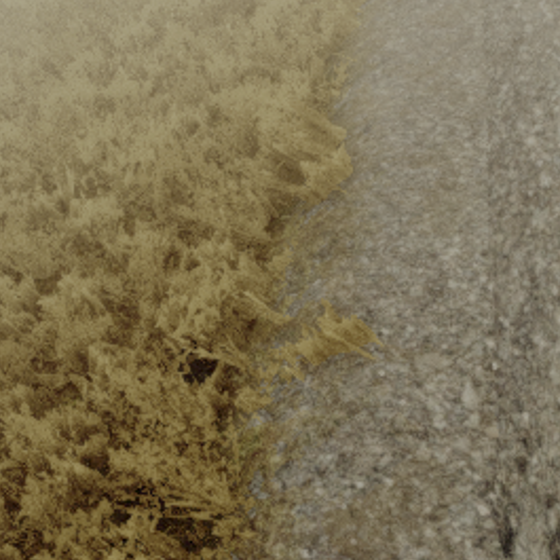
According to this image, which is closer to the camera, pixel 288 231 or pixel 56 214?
pixel 288 231

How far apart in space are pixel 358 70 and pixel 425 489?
417 cm

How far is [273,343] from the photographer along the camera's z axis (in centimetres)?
452

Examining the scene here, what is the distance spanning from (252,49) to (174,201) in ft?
7.47

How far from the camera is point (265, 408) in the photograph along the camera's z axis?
13.5 ft

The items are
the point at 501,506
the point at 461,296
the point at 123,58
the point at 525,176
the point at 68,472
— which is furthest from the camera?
the point at 123,58

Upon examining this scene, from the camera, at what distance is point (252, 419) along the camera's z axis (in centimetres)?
414

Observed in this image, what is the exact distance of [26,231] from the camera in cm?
590

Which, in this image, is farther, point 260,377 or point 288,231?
point 288,231

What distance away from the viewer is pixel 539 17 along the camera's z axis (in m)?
6.06

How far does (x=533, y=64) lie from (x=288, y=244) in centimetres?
230

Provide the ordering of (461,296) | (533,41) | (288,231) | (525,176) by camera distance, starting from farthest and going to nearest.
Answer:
(533,41), (288,231), (525,176), (461,296)

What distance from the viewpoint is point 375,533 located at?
10.7 feet

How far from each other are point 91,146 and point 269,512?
3564mm

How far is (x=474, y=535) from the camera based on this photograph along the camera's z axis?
323cm

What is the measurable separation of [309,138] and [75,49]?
11.9 ft

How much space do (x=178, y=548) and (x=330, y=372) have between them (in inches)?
51.9

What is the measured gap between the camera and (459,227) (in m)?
4.68

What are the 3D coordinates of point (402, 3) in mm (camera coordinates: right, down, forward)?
(1118, -2666, 7016)

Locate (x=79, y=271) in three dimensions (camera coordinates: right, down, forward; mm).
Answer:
(-1645, -65, 5311)

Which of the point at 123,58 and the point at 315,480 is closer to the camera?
the point at 315,480

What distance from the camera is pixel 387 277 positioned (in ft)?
14.6

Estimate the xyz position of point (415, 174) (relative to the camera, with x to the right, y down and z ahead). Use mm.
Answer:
(916, -739, 5114)
